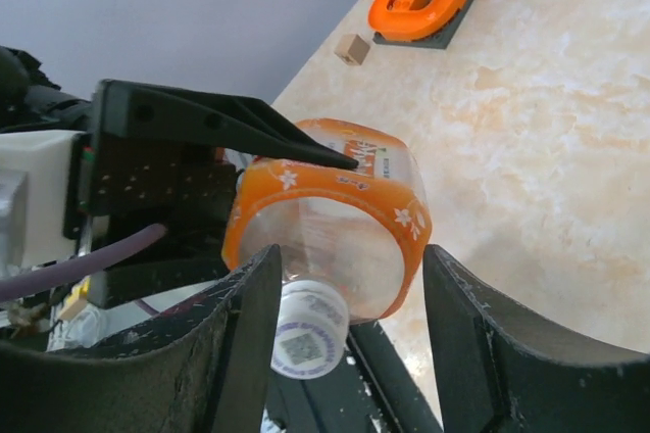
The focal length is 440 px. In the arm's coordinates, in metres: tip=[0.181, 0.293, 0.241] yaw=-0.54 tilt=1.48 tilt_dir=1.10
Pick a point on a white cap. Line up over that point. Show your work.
White cap: at (314, 310)
Spot straight below the gripper: (559, 370)
Offset right in the picture ≈ -0.019 m
Offset up in the picture ≈ -0.016 m (measured in the arm's xy plane; from this camera angle, the point appears above the landing spot)
Picture right, in the arm's axes = (cos(yaw), sin(yaw)) = (cos(-0.54), sin(-0.54)) = (0.858, -0.514)
Picture up, in the arm's axes = (-sin(yaw), cos(yaw)) = (0.514, 0.858)
Move = offset right × picture right + offset up × picture up = -0.019 × (0.858, -0.514) + (-0.016) × (0.514, 0.858) = (-0.025, -0.004) m
Goal = tip + move = (0.181, 0.293) + (-0.025, -0.004) = (0.156, 0.289) m
Distance to move = √((-0.025)² + (-0.004)²) = 0.025 m
Already lined up (within 0.02 m)? 0.025 ≥ 0.02, so no
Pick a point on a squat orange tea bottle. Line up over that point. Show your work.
Squat orange tea bottle: at (344, 219)
Spot straight below the gripper: (559, 370)
Offset right in the picture ≈ -0.023 m
Offset up in the picture ≈ 0.032 m
Picture right, in the arm's axes = (cos(yaw), sin(yaw)) = (cos(-0.54), sin(-0.54)) = (0.858, -0.514)
Picture up, in the arm's axes = (-sin(yaw), cos(yaw)) = (0.514, 0.858)
Move = offset right × picture right + offset up × picture up = -0.023 × (0.858, -0.514) + 0.032 × (0.514, 0.858) = (-0.003, 0.039) m
Goal = tip + move = (0.181, 0.293) + (-0.003, 0.039) = (0.178, 0.332) m
Distance to move = √((-0.003)² + 0.039²) = 0.039 m
Already lined up (within 0.02 m)? 0.039 ≥ 0.02, so no
